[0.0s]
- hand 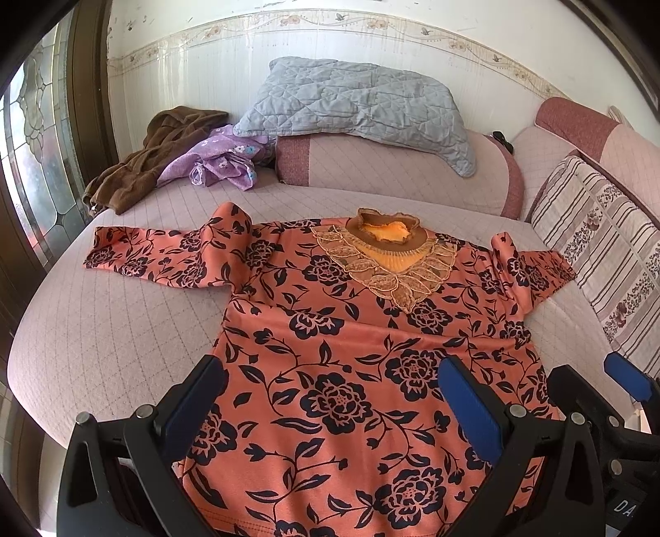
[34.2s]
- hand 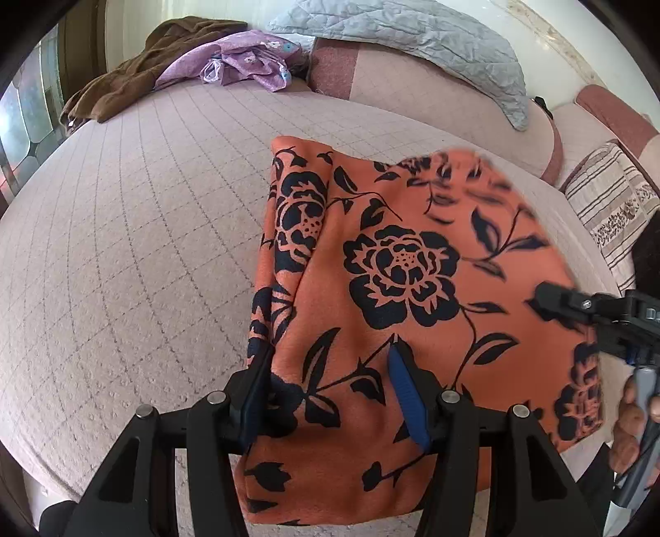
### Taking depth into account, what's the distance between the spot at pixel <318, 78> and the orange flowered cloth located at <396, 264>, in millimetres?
563 millimeters

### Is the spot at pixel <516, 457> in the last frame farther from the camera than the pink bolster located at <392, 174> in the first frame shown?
no

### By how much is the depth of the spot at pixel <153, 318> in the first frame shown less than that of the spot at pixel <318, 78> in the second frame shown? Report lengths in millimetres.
145 millimeters

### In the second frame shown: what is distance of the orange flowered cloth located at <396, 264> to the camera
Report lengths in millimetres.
147 millimeters

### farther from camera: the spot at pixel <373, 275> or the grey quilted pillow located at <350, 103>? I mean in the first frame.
the grey quilted pillow located at <350, 103>

